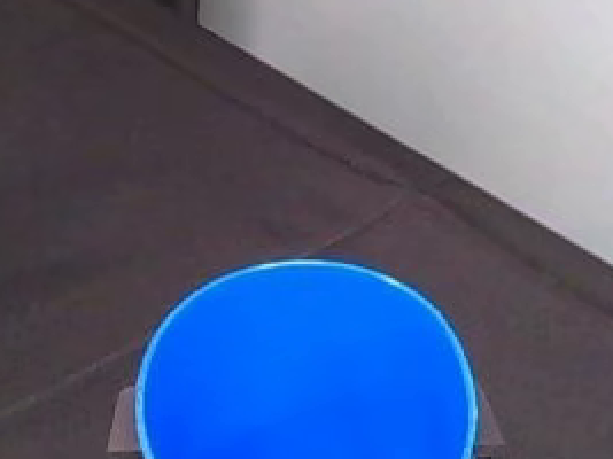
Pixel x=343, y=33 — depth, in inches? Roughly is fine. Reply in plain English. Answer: The distance from the camera to pixel x=343, y=33 is 36 in.
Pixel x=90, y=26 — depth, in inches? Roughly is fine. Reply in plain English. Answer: The distance from the camera to pixel x=90, y=26 is 25 in.
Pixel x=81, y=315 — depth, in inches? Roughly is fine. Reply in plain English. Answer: The distance from the camera to pixel x=81, y=315 is 15 in.
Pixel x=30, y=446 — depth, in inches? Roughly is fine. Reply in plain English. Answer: The distance from the camera to pixel x=30, y=446 is 13 in.
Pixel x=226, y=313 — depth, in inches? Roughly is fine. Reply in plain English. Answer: The distance from the camera to pixel x=226, y=313 is 7 in.
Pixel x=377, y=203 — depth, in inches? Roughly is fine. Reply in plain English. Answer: The distance from the camera to pixel x=377, y=203 is 19 in.
